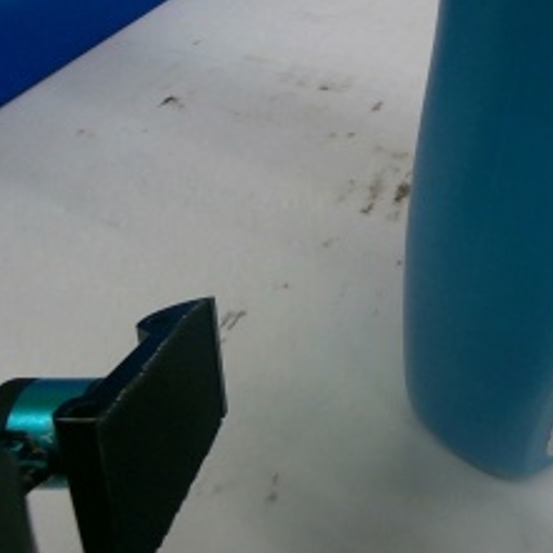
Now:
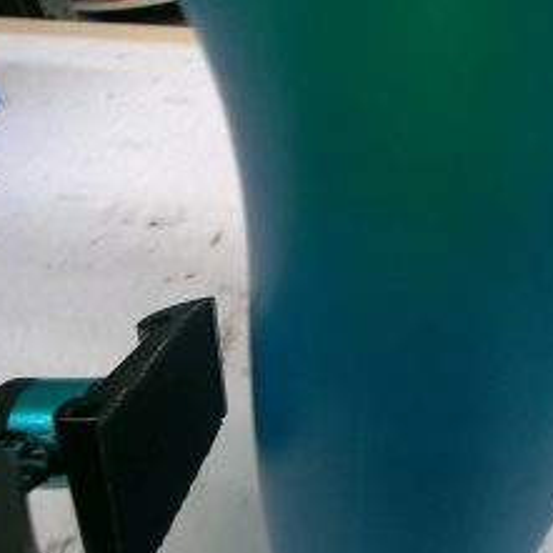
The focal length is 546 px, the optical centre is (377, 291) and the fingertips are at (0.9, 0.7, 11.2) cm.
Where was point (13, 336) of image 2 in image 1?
[209, 162]
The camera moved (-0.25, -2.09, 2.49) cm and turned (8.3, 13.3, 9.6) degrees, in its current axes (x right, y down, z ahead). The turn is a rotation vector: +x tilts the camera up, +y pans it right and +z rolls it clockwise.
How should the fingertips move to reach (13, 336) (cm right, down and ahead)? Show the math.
Same point in image 1: (209, 162)
Lens distortion: small
Without the rotation = (209, 162) rotated by (-8.3, -13.3, -9.6) degrees = (47, 277)
Shift in y = 277 - 336 = -59 px
Pixels from centre = 277 - 291 = -14 px
Depth = (focal length · move down - pixels from centre · move ahead) / shift = (546 · (-2.09) - (-14) · 2.49) / (-59) = (-1141.14 - (-34.86)) / (-59) = -1106.28 / (-59) = 18.8 cm
Right of the camera ≈ -12.7 cm
Down from the camera ≈ 1.6 cm
From the fingertips = (right, down, depth) - fingertips = (-12.7, 1.6, 18.8) - (0.9, 0.7, 11.2) = (-13.6, 0.9, 7.6) cm
Between the fingers? no
